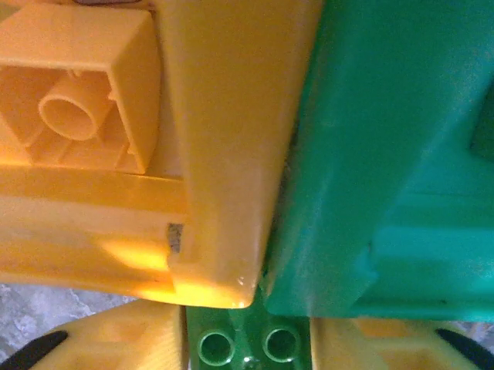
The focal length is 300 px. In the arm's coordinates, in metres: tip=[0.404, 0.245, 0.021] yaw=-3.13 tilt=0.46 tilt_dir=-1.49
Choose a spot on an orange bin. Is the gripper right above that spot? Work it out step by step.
Orange bin: pixel (225, 154)
Spot straight below the gripper: (251, 299)
Gap right in the image ~ -0.002 m
Gap up in the image ~ 0.040 m
Image right, in the arm's axes = (cos(yaw), sin(yaw)) = (cos(-3.13), sin(-3.13)) = (-1.000, -0.012)
Image up, in the arm's axes = (-sin(yaw), cos(yaw)) = (0.012, -1.000)
Move = gap right * image right + gap up * image up = -0.002 * (-1.000, -0.012) + 0.040 * (0.012, -1.000) = (0.002, -0.040) m
New position = tip + move = (0.404, 0.245) + (0.002, -0.040) = (0.406, 0.205) m
Length of the move = sqrt(0.002**2 + (-0.040)**2) = 0.040 m
Lined up (within 0.02 m)? 0.040 >= 0.02, so no
